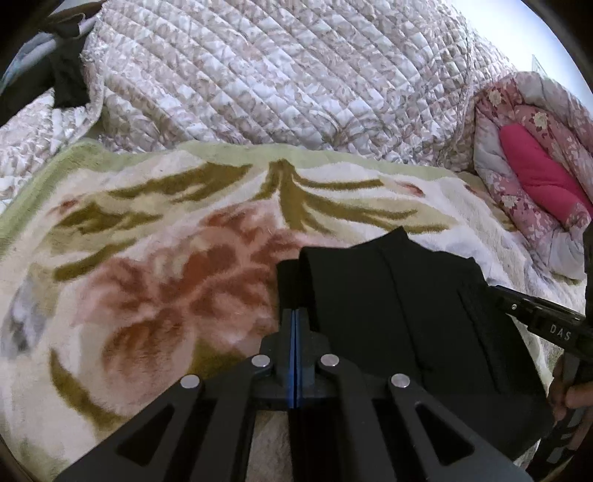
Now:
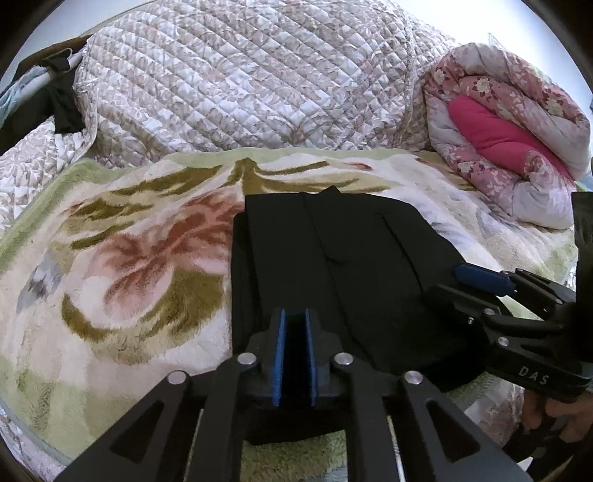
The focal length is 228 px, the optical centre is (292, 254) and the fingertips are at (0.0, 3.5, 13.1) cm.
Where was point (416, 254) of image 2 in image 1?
[489, 342]
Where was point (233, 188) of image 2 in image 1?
[269, 205]
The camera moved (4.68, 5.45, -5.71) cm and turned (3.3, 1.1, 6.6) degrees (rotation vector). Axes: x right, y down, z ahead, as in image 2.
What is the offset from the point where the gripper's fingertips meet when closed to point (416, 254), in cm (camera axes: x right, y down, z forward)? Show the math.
Same point in image 1: (489, 342)
Lens distortion: too large to triangulate
Depth ≈ 16.8 cm
Right of the camera ≈ 10.1 cm
Down from the camera ≈ 0.0 cm
Offset = (right, down, depth) − fingertips = (10.1, 0.0, 16.8) − (0.0, 3.5, 13.1) = (10.1, -3.5, 3.7) cm
Would closing now pinch that exact spot? no
